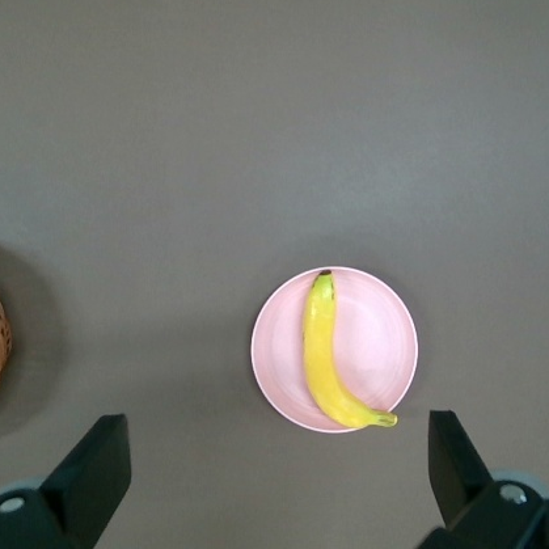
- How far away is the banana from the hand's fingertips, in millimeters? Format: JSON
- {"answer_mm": 444}
